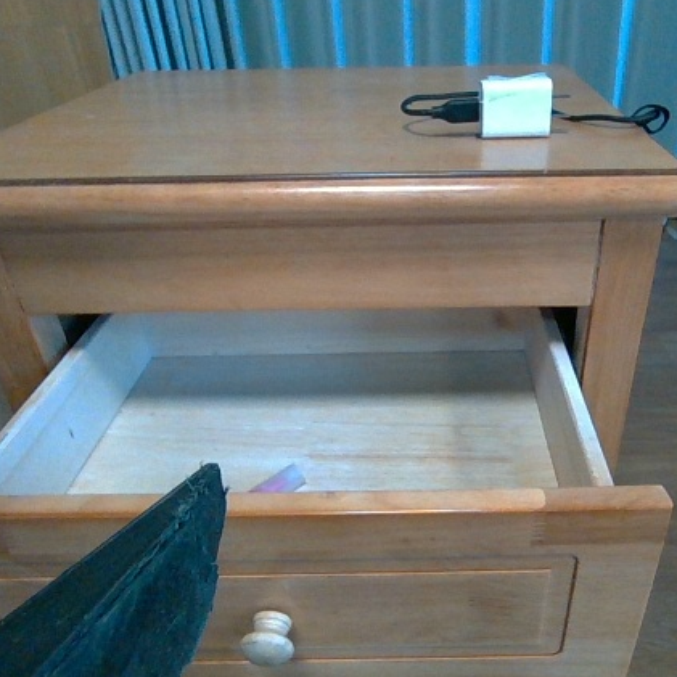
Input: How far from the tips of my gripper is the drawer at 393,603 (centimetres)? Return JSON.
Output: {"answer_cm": 23.3}
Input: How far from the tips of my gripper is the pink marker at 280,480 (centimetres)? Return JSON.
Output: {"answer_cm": 34.5}
